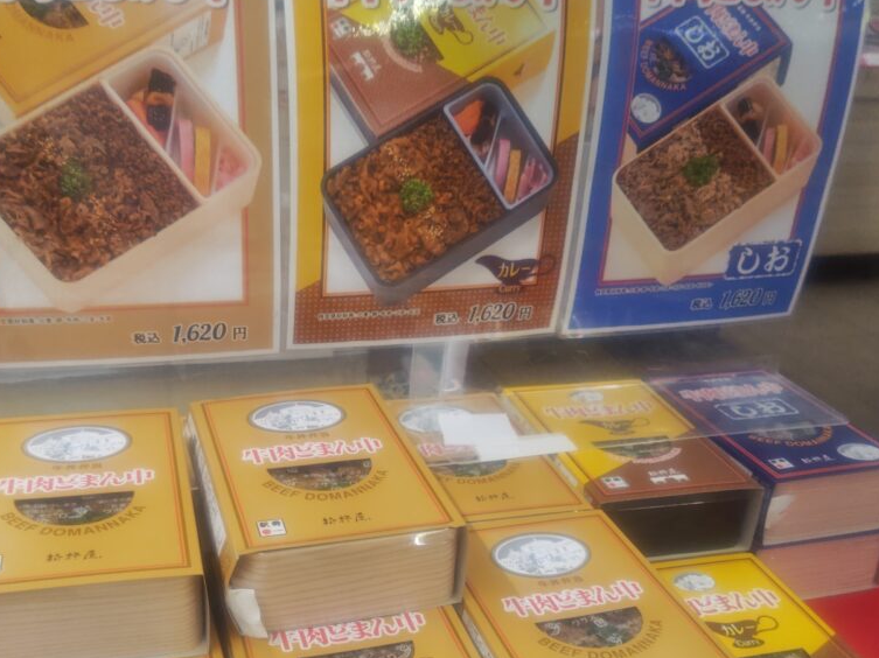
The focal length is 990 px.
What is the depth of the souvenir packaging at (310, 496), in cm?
64.5
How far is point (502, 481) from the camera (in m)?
0.75
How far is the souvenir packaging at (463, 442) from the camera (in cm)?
77.4
